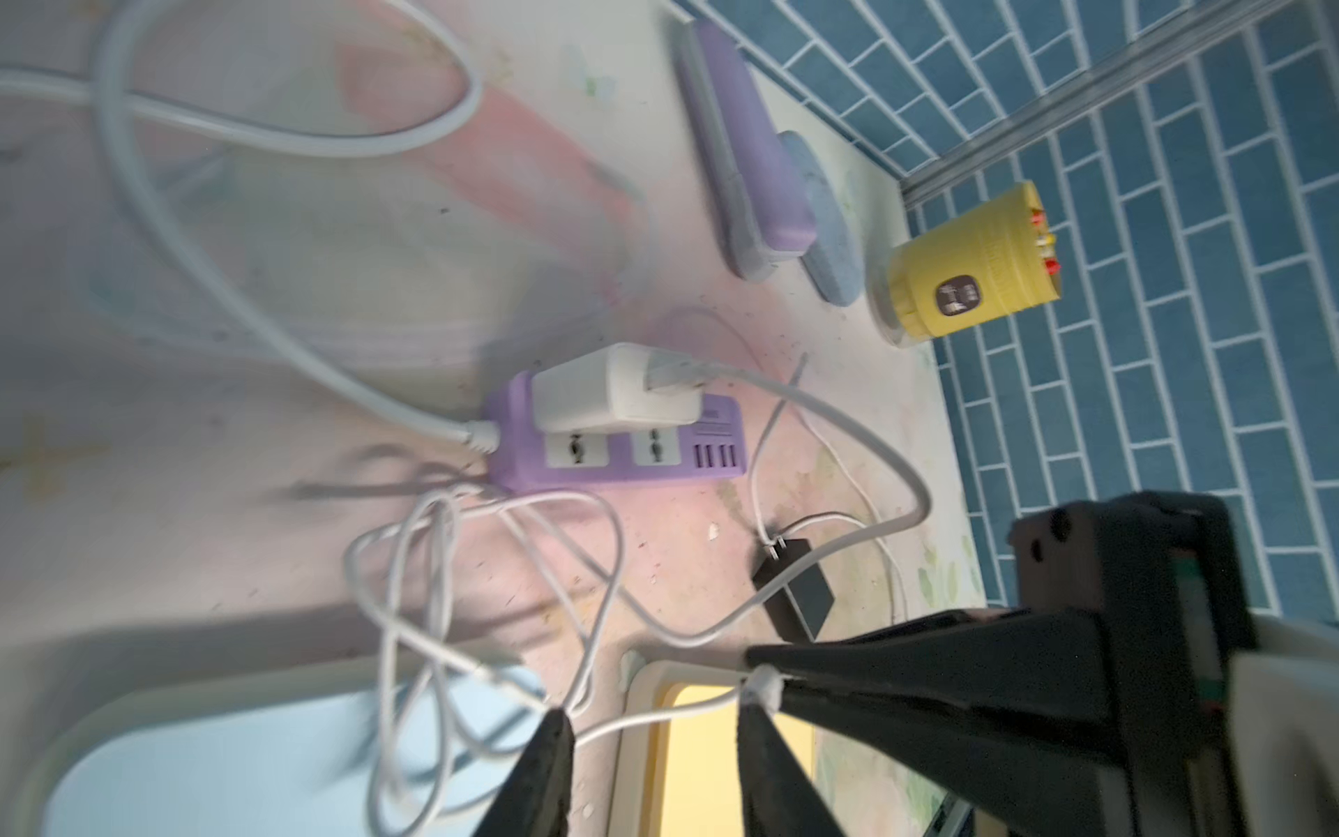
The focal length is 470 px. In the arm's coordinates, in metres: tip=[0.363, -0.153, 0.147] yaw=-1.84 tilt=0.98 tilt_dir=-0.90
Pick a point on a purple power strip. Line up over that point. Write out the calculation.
Purple power strip: at (694, 451)
Going straight down, the gripper lands at: (473, 659)
Offset right in the picture ≈ 0.116 m
Offset up in the picture ≈ 0.090 m
Picture right, in the arm's axes = (cos(yaw), sin(yaw)) = (cos(-1.84), sin(-1.84)) = (-0.266, -0.964)
Picture up, in the arm's axes = (-sin(yaw), cos(yaw)) = (0.964, -0.266)
Move = offset right × picture right + offset up × picture up = 0.116 × (-0.266, -0.964) + 0.090 × (0.964, -0.266) = (0.056, -0.136) m
New position = tip + move = (0.363, -0.153) + (0.056, -0.136) = (0.419, -0.289) m
Distance to move = √(0.056² + (-0.136)²) = 0.147 m
Lined up to begin with (within 0.02 m)? 0.147 ≥ 0.02, so no
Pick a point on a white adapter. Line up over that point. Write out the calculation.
White adapter: at (593, 396)
Going straight down, the gripper lands at: (473, 659)
Offset right in the picture ≈ 0.018 m
Offset up in the picture ≈ 0.084 m
Picture right, in the arm's axes = (cos(yaw), sin(yaw)) = (cos(-1.84), sin(-1.84)) = (-0.266, -0.964)
Picture up, in the arm's axes = (-sin(yaw), cos(yaw)) = (0.964, -0.266)
Move = offset right × picture right + offset up × picture up = 0.018 × (-0.266, -0.964) + 0.084 × (0.964, -0.266) = (0.076, -0.040) m
New position = tip + move = (0.363, -0.153) + (0.076, -0.040) = (0.439, -0.193) m
Distance to move = √(0.076² + (-0.040)²) = 0.086 m
Lined up to begin with (within 0.02 m)? 0.086 ≥ 0.02, so no
